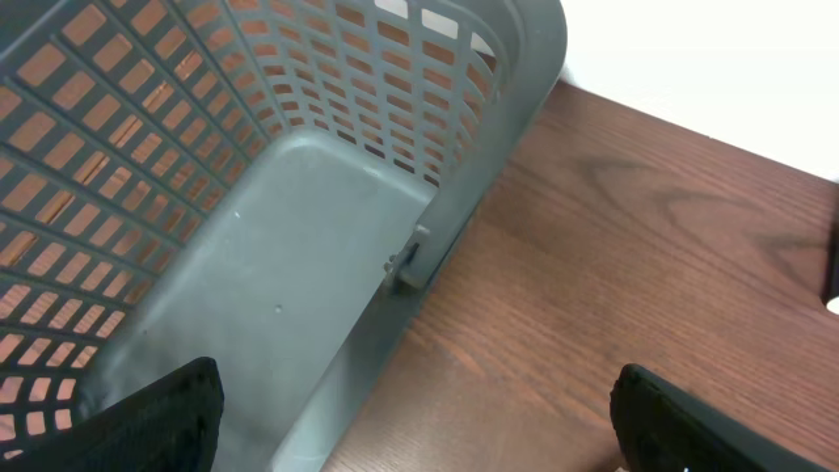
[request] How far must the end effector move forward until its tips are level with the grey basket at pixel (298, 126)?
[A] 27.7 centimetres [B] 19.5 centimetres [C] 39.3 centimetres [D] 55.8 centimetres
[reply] C
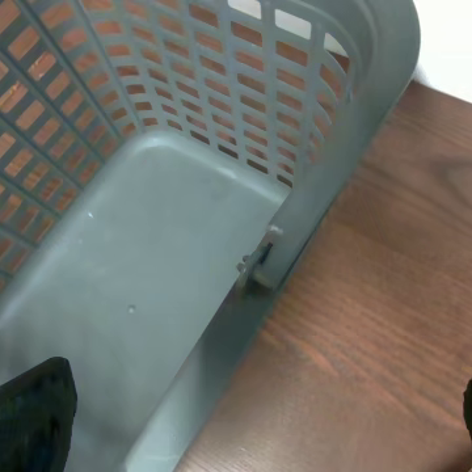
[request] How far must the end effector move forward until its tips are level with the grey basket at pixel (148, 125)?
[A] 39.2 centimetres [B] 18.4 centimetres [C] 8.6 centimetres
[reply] A
